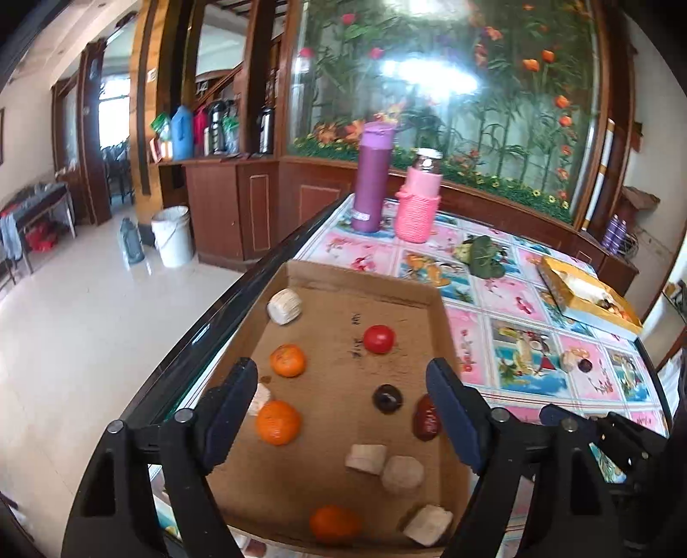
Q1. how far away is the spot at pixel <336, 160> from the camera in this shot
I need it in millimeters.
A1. Approx. 1302 mm

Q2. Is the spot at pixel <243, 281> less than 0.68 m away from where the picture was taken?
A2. Yes

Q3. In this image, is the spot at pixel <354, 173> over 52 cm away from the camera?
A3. Yes

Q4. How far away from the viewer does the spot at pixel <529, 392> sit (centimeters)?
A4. Approx. 24.1 cm

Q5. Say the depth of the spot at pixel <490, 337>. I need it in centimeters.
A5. Approx. 31.5 cm

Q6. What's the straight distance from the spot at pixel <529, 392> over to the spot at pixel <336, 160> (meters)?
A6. Approx. 1.361 m

